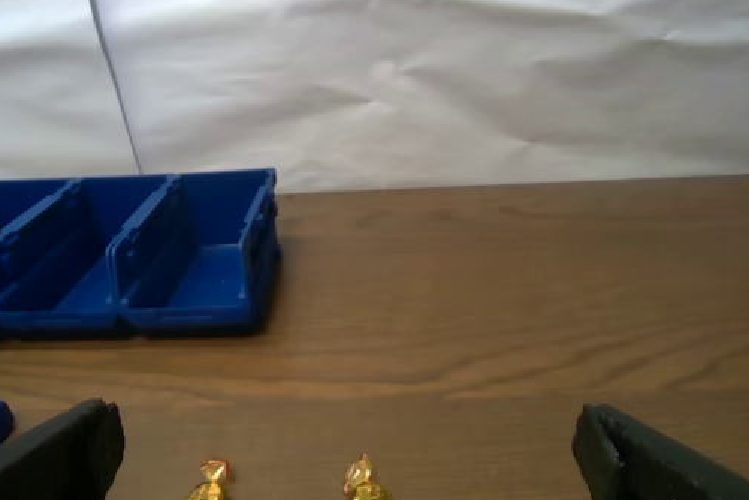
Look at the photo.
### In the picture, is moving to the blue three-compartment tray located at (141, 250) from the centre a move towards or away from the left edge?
Towards

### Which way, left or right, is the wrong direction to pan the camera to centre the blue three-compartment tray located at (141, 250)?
Right

